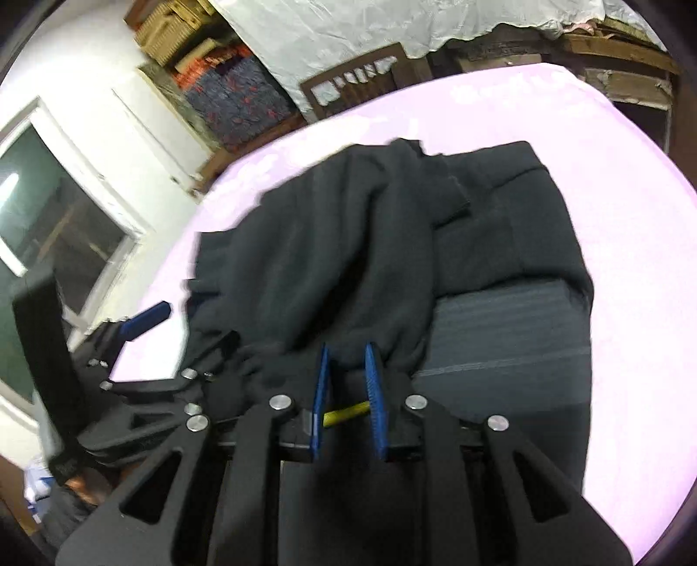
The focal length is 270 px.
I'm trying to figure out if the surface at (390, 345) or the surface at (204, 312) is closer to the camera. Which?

the surface at (390, 345)

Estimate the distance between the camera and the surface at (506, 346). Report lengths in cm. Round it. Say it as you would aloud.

twelve centimetres

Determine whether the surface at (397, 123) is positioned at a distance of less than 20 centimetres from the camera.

nope

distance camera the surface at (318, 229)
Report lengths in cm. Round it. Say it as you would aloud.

seventeen centimetres

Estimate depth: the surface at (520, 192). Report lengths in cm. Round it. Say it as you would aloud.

fifteen centimetres

